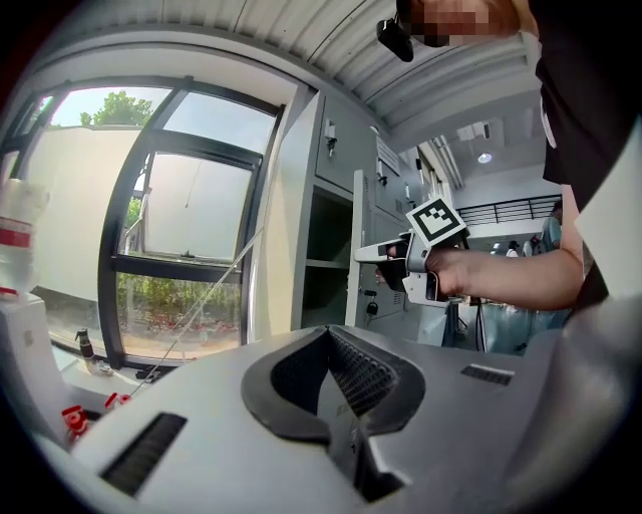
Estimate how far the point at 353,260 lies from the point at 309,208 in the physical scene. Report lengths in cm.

19.0

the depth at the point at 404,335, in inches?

28.5

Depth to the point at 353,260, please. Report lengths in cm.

30.7

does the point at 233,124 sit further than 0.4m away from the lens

Yes

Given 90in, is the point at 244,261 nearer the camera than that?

Yes

